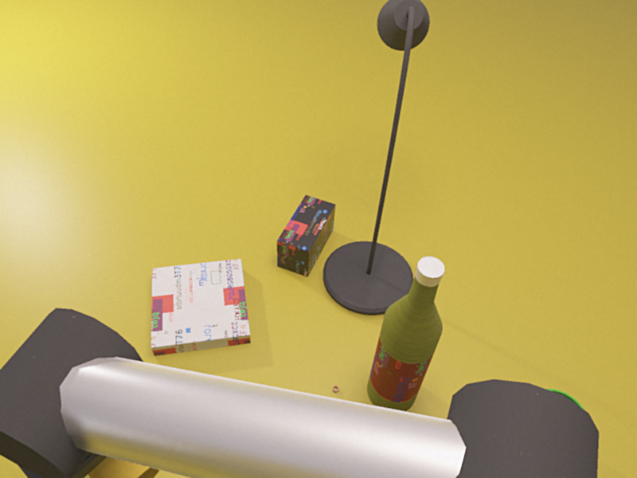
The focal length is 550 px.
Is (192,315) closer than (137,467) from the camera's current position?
No

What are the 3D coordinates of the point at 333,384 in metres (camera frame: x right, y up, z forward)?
(0.023, -0.223, 0.851)

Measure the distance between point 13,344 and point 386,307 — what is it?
599 mm

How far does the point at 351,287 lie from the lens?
0.955 meters

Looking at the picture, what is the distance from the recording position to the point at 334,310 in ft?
3.094

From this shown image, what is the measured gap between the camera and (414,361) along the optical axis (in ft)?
2.322

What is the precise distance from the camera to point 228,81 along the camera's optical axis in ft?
4.559

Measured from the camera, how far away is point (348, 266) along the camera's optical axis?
3.234 ft

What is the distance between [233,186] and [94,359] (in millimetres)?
725

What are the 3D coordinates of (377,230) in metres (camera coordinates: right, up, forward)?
(0.096, 0.013, 0.893)

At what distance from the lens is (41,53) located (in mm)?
1432

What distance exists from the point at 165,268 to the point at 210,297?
104 millimetres

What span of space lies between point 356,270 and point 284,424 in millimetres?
624

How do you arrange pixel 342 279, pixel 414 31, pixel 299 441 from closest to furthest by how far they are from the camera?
pixel 299 441 → pixel 414 31 → pixel 342 279

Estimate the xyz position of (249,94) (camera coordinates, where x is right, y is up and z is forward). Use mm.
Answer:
(-169, 354, 1357)

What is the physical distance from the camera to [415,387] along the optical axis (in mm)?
771

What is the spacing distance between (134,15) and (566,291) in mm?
1360

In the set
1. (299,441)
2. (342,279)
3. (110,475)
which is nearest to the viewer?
(299,441)

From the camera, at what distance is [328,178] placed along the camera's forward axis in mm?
1167

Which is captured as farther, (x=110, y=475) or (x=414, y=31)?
(x=414, y=31)

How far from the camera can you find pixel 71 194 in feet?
3.594

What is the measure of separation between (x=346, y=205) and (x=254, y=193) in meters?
0.189
